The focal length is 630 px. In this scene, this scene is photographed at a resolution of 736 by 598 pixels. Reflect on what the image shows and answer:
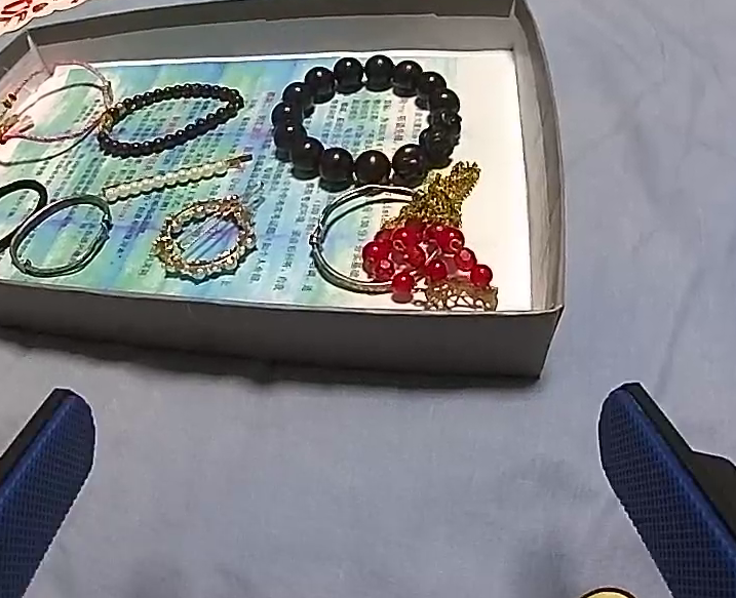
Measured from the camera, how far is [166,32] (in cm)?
31.4

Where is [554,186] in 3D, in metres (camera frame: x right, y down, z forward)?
(0.061, -0.036, 0.197)

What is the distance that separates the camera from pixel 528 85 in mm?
259

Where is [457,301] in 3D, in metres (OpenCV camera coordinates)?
(0.029, 0.001, 0.208)

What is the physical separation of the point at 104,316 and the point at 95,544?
2.92 inches

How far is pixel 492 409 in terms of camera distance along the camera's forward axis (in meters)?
0.184

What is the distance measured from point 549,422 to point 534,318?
0.117 feet

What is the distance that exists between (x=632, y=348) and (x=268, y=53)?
9.32 inches

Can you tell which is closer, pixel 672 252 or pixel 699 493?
pixel 699 493

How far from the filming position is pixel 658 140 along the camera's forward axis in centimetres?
25.0

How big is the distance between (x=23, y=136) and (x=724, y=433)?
34.7 cm

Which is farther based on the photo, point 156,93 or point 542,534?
point 156,93

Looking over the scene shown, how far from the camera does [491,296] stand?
207 millimetres

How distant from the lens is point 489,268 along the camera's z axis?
0.213m

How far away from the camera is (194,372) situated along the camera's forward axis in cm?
20.2

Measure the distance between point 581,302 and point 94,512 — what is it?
0.172m

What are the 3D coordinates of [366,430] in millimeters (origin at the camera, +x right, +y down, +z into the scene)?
(0, 39, 185)

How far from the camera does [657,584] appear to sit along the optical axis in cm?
14.9

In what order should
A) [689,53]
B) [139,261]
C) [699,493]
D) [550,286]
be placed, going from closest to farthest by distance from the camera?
[699,493], [550,286], [139,261], [689,53]

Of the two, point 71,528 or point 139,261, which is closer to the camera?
point 71,528

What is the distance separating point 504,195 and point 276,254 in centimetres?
8.9

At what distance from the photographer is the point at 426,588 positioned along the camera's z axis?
15.8 cm

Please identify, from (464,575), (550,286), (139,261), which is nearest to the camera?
(464,575)
